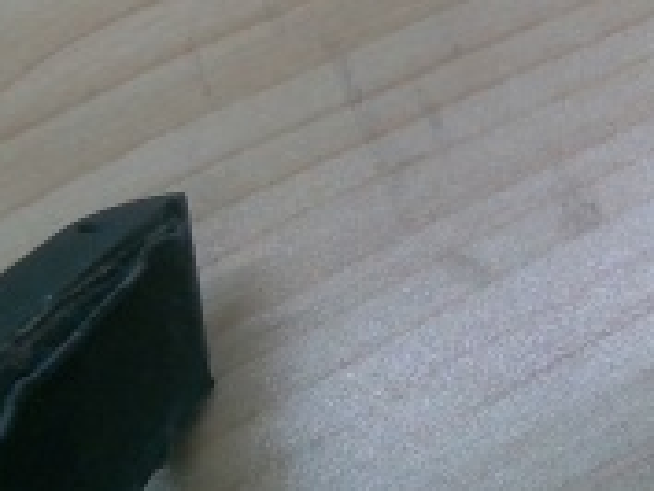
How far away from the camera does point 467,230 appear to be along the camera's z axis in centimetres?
10.4

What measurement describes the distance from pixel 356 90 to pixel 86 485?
0.063m

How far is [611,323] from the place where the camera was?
0.313ft

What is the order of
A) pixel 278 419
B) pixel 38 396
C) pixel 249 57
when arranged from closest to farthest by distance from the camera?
1. pixel 38 396
2. pixel 278 419
3. pixel 249 57

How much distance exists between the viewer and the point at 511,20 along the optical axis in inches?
4.50

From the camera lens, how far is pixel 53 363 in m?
0.069

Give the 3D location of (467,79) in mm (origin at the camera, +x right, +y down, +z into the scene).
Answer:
(20, -24, 112)

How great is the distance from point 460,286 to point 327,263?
17mm

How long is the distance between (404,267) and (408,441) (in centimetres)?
2.1

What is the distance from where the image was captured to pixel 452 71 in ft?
0.371

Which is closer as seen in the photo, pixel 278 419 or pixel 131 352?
pixel 131 352

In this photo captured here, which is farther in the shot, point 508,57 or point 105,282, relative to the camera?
point 508,57

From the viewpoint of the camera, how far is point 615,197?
0.331 feet

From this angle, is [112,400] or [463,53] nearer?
[112,400]

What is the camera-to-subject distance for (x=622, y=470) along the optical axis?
0.293ft

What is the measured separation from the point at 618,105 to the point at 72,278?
0.238 feet

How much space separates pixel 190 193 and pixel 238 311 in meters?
0.019

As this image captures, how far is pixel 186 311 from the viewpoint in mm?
87

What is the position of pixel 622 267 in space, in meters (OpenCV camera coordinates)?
(0.037, 0.003, 0.098)

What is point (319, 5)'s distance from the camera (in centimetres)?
12.2

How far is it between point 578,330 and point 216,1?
0.074 meters

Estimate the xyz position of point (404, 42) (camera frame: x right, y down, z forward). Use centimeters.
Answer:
(1.1, -3.0, 11.7)

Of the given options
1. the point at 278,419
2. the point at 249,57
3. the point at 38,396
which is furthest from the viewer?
the point at 249,57
